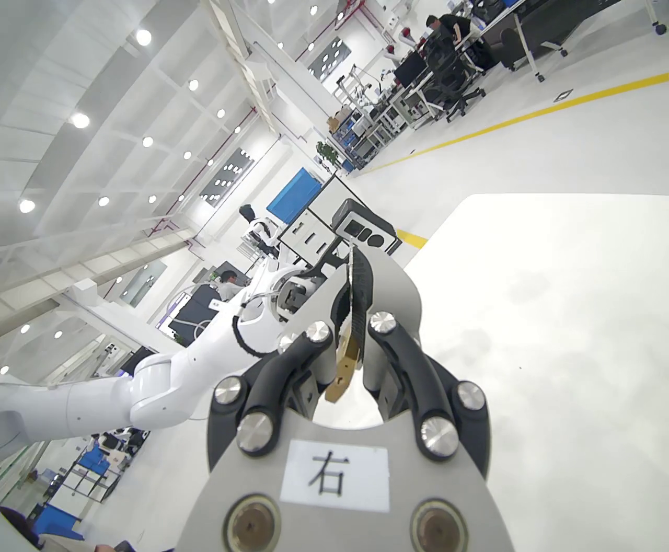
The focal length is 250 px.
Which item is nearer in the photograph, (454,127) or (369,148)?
(454,127)

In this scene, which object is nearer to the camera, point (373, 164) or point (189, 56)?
point (189, 56)

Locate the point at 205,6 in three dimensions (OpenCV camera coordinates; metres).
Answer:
(-1.871, -3.560, 3.023)

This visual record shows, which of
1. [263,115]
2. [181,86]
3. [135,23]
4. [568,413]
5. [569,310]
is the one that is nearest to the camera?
[568,413]

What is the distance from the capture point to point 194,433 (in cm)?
320.8

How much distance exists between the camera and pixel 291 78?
4840mm

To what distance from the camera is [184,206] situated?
6191 mm

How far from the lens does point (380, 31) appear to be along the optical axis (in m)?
6.04

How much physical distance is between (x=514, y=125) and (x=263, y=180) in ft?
18.57

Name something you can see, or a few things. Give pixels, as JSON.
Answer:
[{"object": "brass key", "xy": [342, 368]}]

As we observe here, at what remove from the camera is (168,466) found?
3.10m

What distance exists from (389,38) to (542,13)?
5.30 meters

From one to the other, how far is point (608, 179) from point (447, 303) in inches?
58.11

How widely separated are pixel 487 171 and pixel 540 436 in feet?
7.96

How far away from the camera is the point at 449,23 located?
350.8 cm

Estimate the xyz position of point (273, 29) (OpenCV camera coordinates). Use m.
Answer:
(-1.377, -4.721, 4.628)

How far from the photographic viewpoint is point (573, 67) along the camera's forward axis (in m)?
2.04

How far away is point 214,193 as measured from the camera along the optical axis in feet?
20.70
